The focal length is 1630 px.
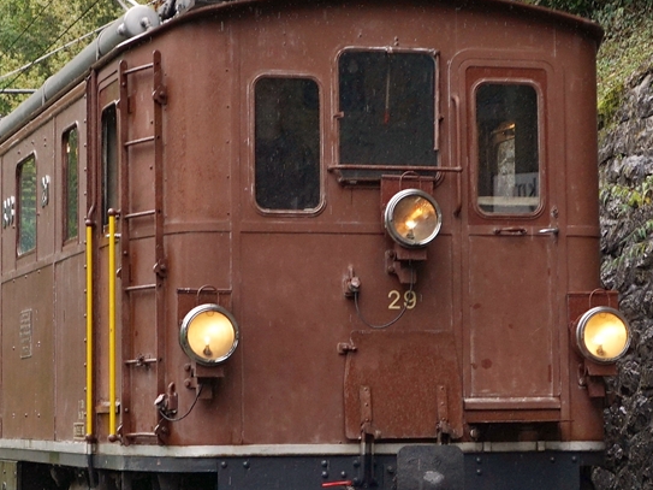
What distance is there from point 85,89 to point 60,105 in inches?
28.2

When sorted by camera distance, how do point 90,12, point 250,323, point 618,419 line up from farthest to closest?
point 90,12 → point 618,419 → point 250,323

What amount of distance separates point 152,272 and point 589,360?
8.26 ft

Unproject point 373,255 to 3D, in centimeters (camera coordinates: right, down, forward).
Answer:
(26, 6, 918)

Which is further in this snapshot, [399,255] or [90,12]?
[90,12]

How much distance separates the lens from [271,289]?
8.98 m

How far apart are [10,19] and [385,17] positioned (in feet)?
88.8

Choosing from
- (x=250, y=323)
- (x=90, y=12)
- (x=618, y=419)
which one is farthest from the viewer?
(x=90, y=12)

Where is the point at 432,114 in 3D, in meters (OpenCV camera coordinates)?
(0.61, -0.75, 9.42)

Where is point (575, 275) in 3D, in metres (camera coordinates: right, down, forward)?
(1.44, 0.17, 9.52)

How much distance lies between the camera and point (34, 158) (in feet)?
38.5

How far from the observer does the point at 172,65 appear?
923 cm

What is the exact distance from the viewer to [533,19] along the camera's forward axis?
963 centimetres

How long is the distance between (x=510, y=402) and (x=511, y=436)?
202 mm

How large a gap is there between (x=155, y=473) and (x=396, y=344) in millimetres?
1644

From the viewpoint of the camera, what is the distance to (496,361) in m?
9.28

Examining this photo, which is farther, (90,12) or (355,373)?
(90,12)

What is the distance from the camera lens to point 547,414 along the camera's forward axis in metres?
9.28

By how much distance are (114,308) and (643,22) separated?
6793mm

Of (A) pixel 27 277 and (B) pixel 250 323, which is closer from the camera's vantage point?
(B) pixel 250 323

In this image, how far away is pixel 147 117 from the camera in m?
9.38

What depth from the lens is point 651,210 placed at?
36.2ft

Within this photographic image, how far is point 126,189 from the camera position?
945cm
